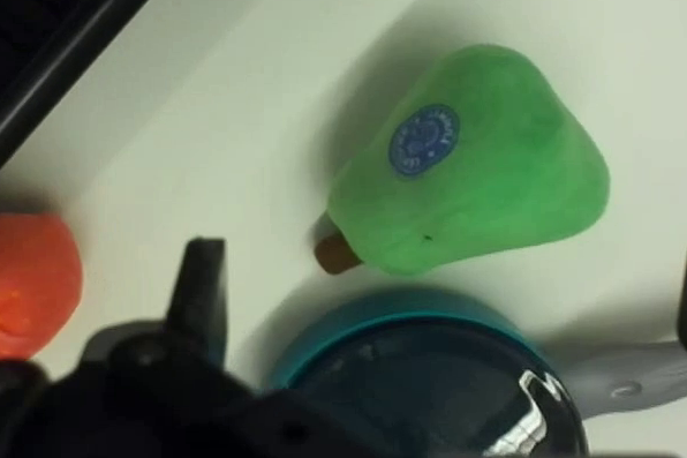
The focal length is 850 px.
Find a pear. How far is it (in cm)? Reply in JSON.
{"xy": [480, 177], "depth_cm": 23.5}
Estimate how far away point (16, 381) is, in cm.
10.8
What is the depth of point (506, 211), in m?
0.241
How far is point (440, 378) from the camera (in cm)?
29.3
